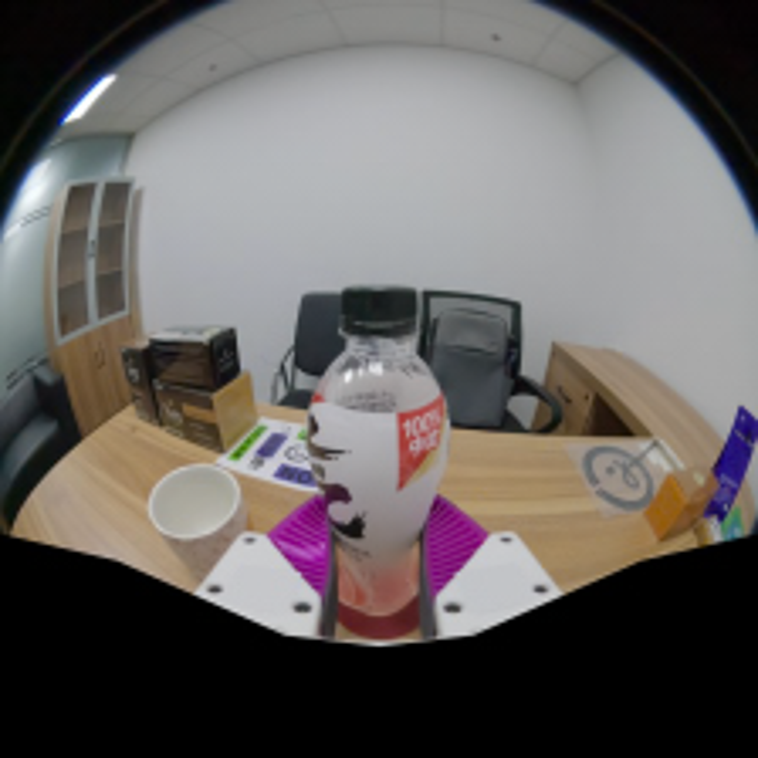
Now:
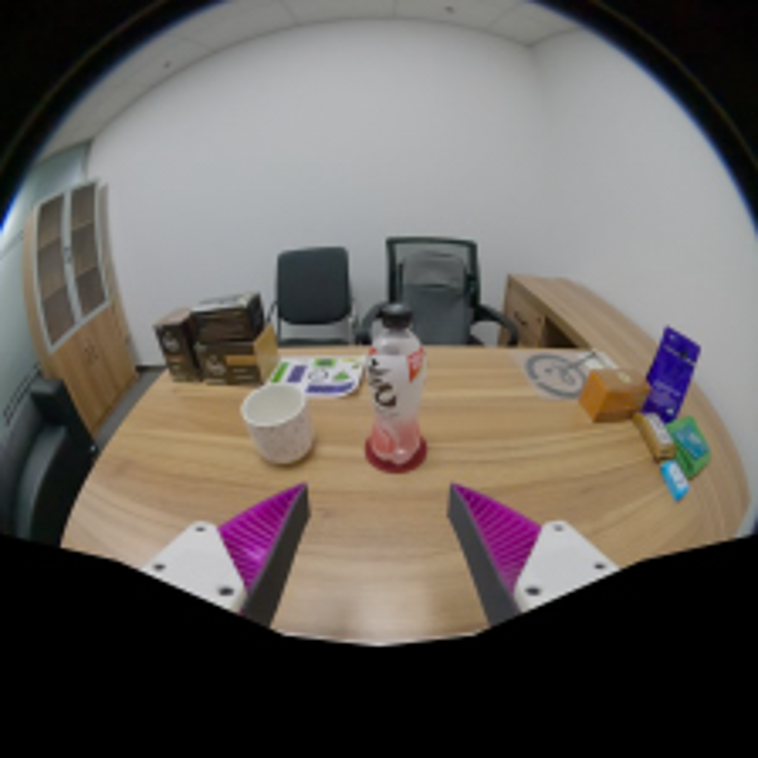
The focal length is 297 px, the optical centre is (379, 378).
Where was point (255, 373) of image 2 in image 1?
[214, 435]
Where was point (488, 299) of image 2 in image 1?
[529, 369]
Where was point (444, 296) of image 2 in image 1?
[481, 362]
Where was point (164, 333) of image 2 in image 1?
[127, 358]
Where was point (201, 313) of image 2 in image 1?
[160, 342]
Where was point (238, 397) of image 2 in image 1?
[191, 460]
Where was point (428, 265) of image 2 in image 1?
[465, 324]
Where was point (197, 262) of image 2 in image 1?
[220, 290]
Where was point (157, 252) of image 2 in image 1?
[181, 271]
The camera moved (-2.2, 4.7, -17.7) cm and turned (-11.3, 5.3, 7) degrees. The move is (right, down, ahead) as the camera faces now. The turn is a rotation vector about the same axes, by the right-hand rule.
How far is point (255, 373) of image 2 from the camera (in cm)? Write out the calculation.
Match in image 1: (214, 435)
Lens distortion: too large to triangulate
Depth by eye ≈ 53.4 cm
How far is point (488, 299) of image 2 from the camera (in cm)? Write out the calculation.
Match in image 1: (529, 369)
Lens distortion: too large to triangulate
Depth by eye ≈ 169.8 cm
